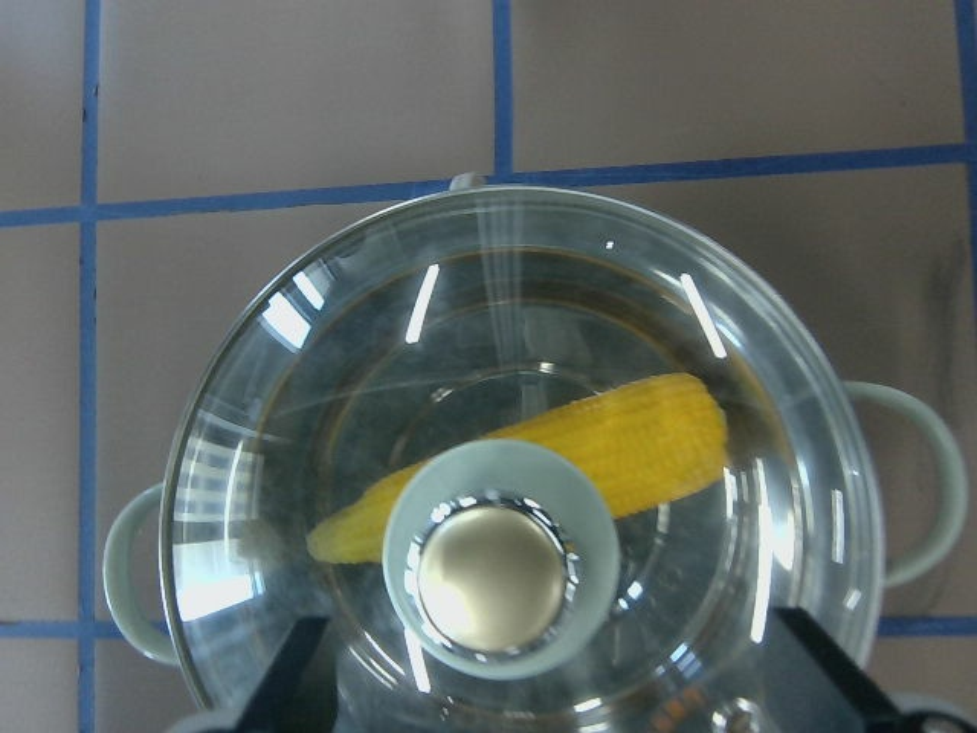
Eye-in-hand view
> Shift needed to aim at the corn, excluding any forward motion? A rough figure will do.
right 2 inches, then up 1 inch
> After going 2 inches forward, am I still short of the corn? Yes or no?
yes
